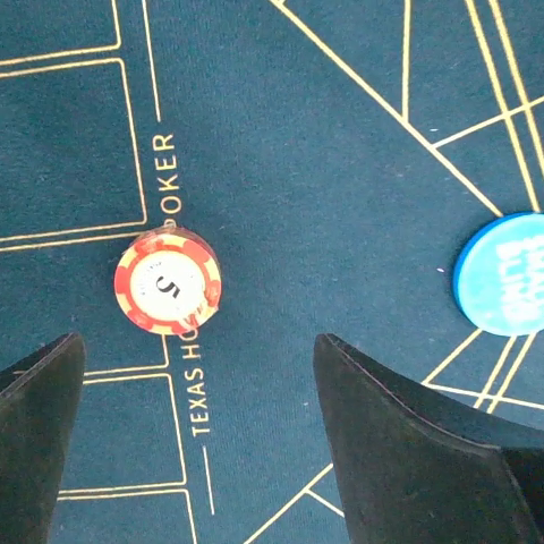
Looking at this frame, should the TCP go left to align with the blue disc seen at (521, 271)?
No.

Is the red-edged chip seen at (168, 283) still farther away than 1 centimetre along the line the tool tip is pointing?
Yes.

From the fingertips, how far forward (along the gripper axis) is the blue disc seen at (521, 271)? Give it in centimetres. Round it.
4 centimetres.

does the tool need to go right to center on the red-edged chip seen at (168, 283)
No.

